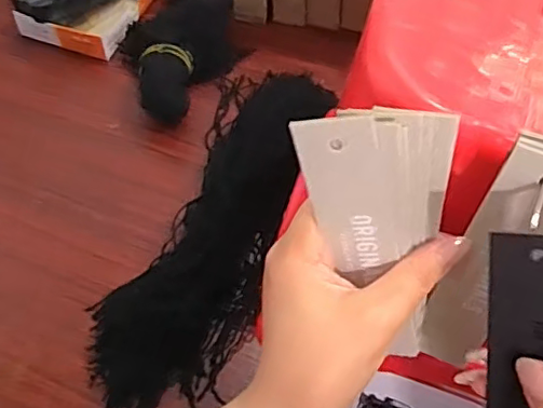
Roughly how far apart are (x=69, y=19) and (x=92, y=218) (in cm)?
21.8

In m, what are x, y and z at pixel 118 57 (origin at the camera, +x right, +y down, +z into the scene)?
(-0.149, -0.141, 0.597)

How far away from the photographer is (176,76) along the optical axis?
0.526 meters

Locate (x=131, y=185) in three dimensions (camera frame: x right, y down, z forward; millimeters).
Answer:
(-119, -16, 519)

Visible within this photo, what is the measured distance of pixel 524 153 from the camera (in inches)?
9.36

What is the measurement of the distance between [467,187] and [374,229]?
0.141 feet

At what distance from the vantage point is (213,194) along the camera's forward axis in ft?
1.568

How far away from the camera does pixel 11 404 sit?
16.13 inches

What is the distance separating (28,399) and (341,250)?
0.265 meters

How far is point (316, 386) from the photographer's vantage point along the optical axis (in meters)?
0.248

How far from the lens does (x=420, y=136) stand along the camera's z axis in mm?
238

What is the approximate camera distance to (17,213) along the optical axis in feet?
1.649

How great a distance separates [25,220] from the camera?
497mm

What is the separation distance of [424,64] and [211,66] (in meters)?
0.322

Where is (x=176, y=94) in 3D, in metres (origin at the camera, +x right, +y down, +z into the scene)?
(-0.083, -0.093, 0.531)

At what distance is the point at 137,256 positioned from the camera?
18.81 inches
